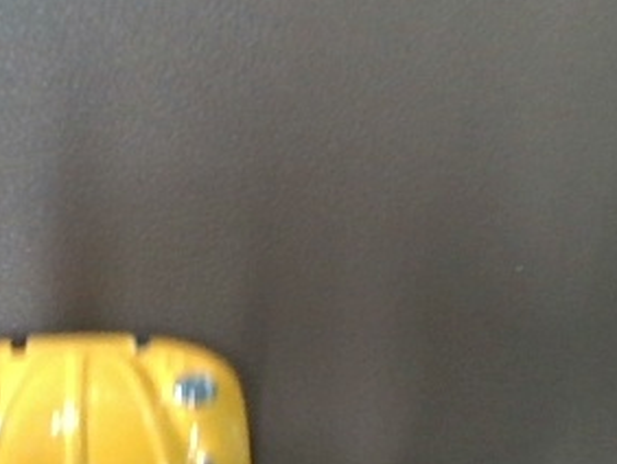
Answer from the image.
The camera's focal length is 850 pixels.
What's the depth of the spot at pixel [90, 5] in this frame? No need to be exact.
Answer:
12 centimeters
The spot at pixel [276, 414] closer than 20 centimeters to the lens? Return a boolean.
Answer:
True
Need depth of the spot at pixel [178, 307] from the camera. No need to be exact.
Answer:
13 centimeters
